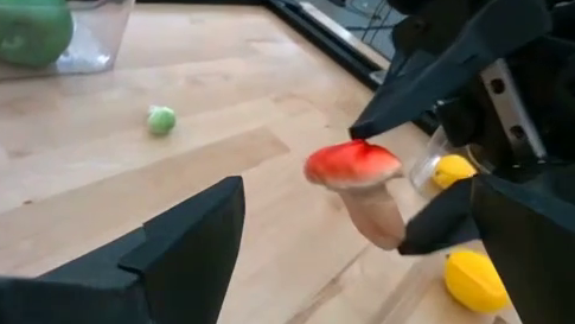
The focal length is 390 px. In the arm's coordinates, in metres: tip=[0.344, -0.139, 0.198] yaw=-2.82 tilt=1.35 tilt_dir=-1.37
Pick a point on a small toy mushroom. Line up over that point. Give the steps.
Small toy mushroom: pixel (355, 175)
Where the gripper would land: (355, 195)
Offset right in the picture ≈ -0.007 m
Offset up in the picture ≈ -0.005 m, ignoring height (the point only appears above the landing spot because of the viewpoint)
Picture right, in the arm's axes = (cos(yaw), sin(yaw)) = (cos(-2.82), sin(-2.82)) = (-0.949, -0.316)
Picture up, in the arm's axes = (-sin(yaw), cos(yaw)) = (0.316, -0.949)
Move = offset right × picture right + offset up × picture up = -0.007 × (-0.949, -0.316) + (-0.005) × (0.316, -0.949) = (0.005, 0.007) m
Goal = tip + move = (0.344, -0.139) + (0.005, 0.007) = (0.349, -0.132) m
Distance to move = √(0.005² + 0.007²) = 0.009 m
Lined up before moving (within 0.02 m)? 0.009 < 0.02, so yes
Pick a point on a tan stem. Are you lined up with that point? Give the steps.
Tan stem: pixel (375, 216)
Where the gripper would land: (355, 195)
Offset right in the picture ≈ 0.004 m
Offset up in the picture ≈ -0.008 m
Picture right, in the arm's axes = (cos(yaw), sin(yaw)) = (cos(-2.82), sin(-2.82)) = (-0.949, -0.316)
Picture up, in the arm's axes = (-sin(yaw), cos(yaw)) = (0.316, -0.949)
Move = offset right × picture right + offset up × picture up = 0.004 × (-0.949, -0.316) + (-0.008) × (0.316, -0.949) = (-0.006, 0.006) m
Goal = tip + move = (0.344, -0.139) + (-0.006, 0.006) = (0.338, -0.133) m
Distance to move = √((-0.006)² + 0.006²) = 0.008 m
Lined up (within 0.02 m)? 0.008 < 0.02, so yes
